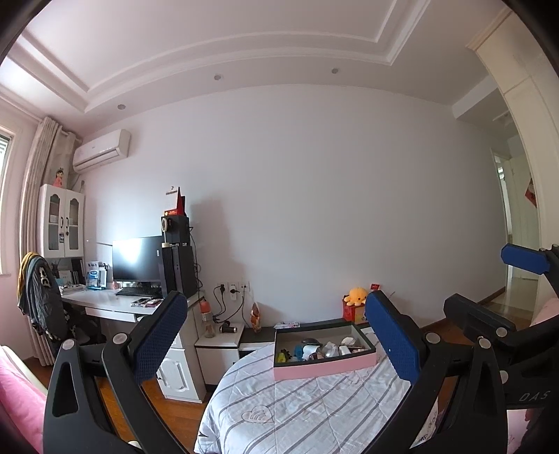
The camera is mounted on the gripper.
sensor-to-monitor near (138, 258) distance ... 1.5 meters
est. distance the pink box near (324, 368) to the monitor near (138, 258) ... 1.6 meters
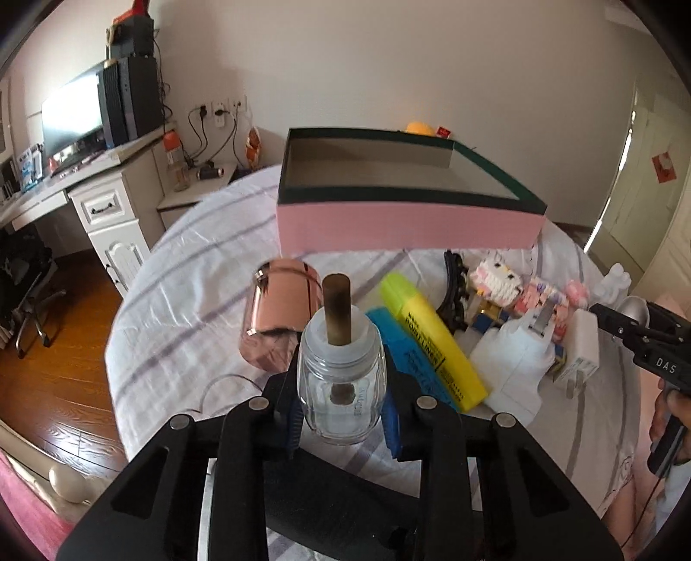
sensor-to-spot at pixel (169, 245) distance ... 0.2 meters
est. distance the spot at pixel (512, 352) to the spot at pixel (308, 121) ... 1.3 meters
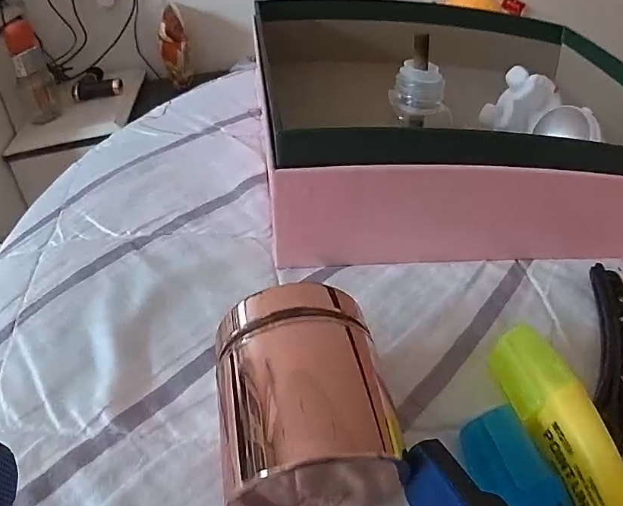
sensor-to-rose-gold canister near (300, 402) distance ... 0.1 meters
